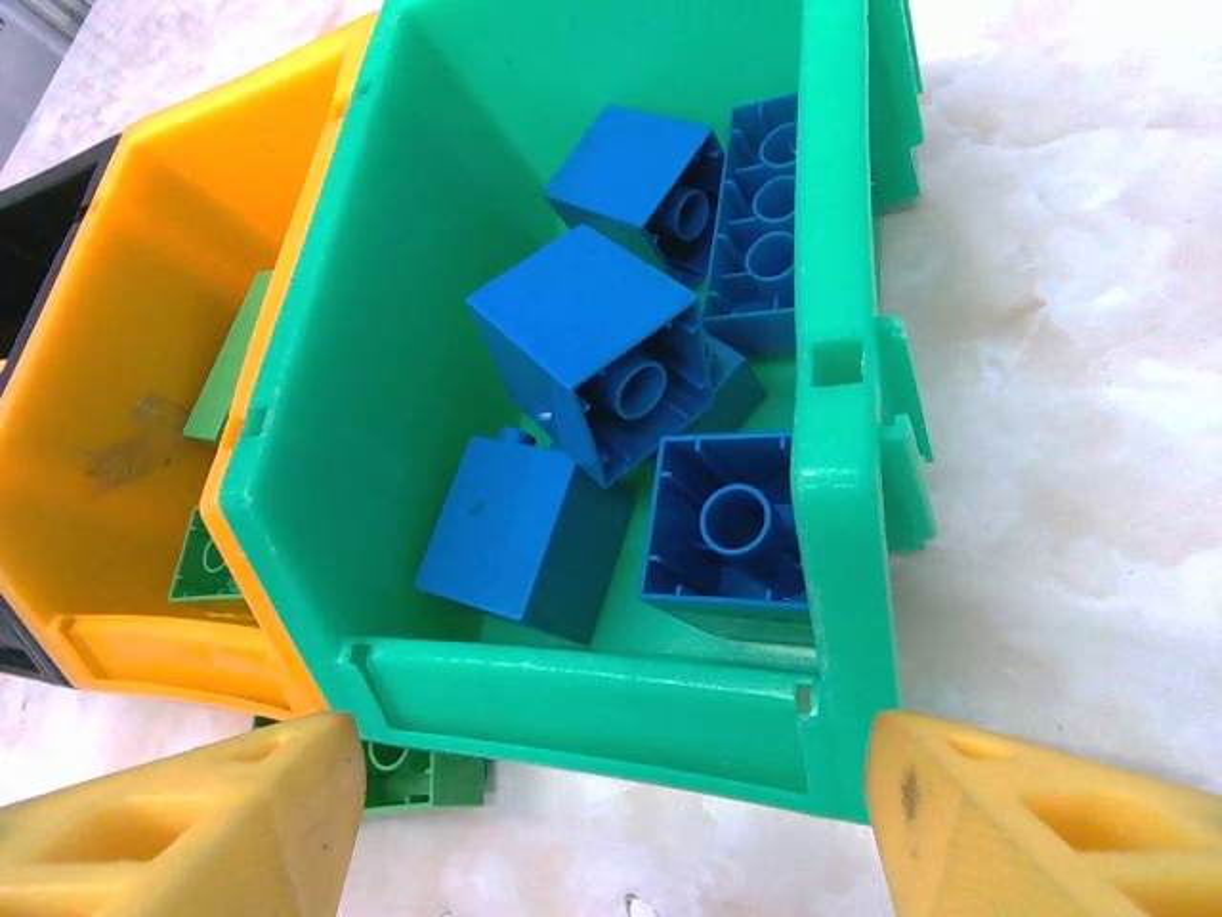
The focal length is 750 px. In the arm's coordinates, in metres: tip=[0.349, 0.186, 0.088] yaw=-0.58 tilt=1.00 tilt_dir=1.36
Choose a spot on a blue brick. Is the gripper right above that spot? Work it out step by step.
Blue brick: pixel (596, 339)
Going straight down, the gripper lands at: (725, 769)
Gap right in the image: about -0.011 m
Gap up in the image: about 0.073 m
Image right, in the arm's axes = (cos(yaw), sin(yaw)) = (cos(-0.58), sin(-0.58)) = (0.836, -0.548)
Image up, in the arm's axes = (-sin(yaw), cos(yaw)) = (0.548, 0.836)
Move = gap right * image right + gap up * image up = -0.011 * (0.836, -0.548) + 0.073 * (0.548, 0.836) = (0.031, 0.067) m
Target = tip + move = (0.349, 0.186) + (0.031, 0.067) = (0.380, 0.253) m
Distance to move = sqrt(0.031^2 + 0.067^2) = 0.074 m
Lined up (within 0.02 m)? 0.074 >= 0.02, so no
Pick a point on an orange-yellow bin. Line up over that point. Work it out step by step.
Orange-yellow bin: pixel (210, 186)
Going straight down, the gripper lands at: (725, 769)
Gap right in the image: about -0.162 m
Gap up in the image: about 0.188 m
Image right, in the arm's axes = (cos(yaw), sin(yaw)) = (cos(-0.58), sin(-0.58)) = (0.836, -0.548)
Image up, in the arm's axes = (-sin(yaw), cos(yaw)) = (0.548, 0.836)
Move = gap right * image right + gap up * image up = -0.162 * (0.836, -0.548) + 0.188 * (0.548, 0.836) = (-0.032, 0.246) m
Target = tip + move = (0.349, 0.186) + (-0.032, 0.246) = (0.317, 0.432) m
Distance to move = sqrt((-0.032)^2 + 0.246^2) = 0.248 m
Already lined up (within 0.02 m)? 0.248 >= 0.02, so no
